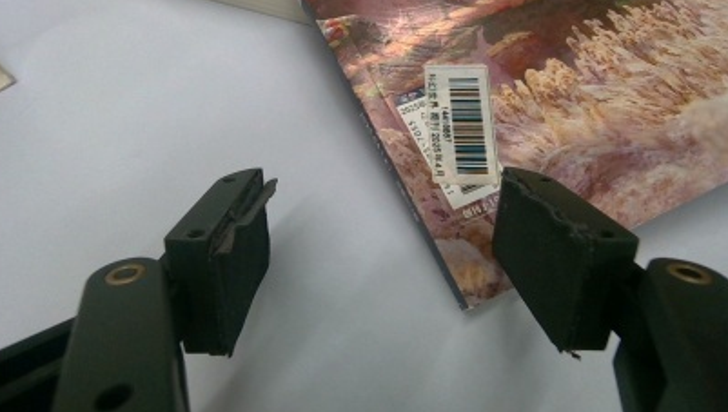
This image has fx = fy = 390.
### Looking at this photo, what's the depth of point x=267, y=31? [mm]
150 millimeters

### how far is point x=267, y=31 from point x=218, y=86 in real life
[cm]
3.3 centimeters

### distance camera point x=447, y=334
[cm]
10.2 centimeters

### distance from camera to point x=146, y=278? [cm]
6.2 centimeters

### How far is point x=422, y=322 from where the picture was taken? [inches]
4.0 inches

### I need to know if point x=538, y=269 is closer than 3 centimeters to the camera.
no

